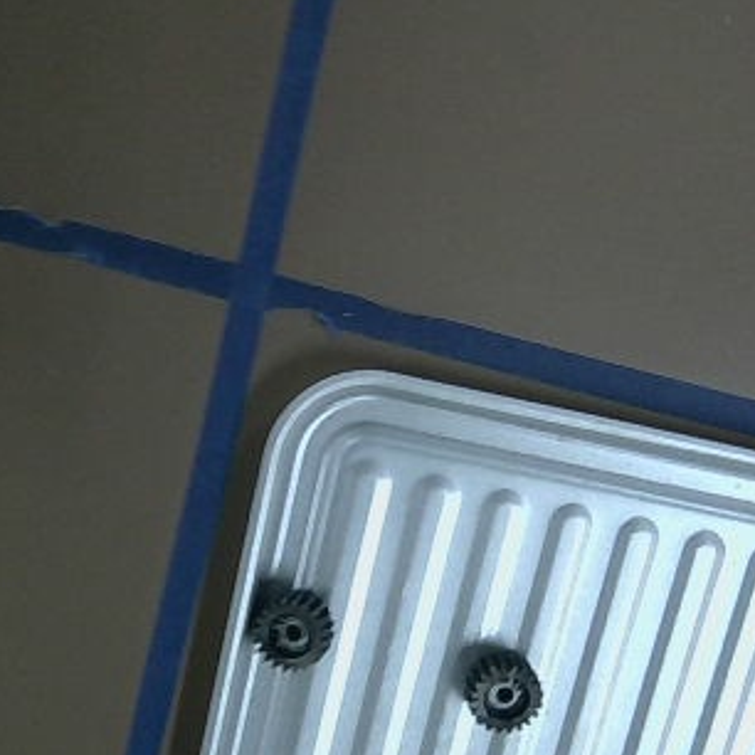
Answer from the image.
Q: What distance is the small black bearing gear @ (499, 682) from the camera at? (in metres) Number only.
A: 0.326
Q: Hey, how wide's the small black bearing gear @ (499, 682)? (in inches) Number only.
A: 0.8
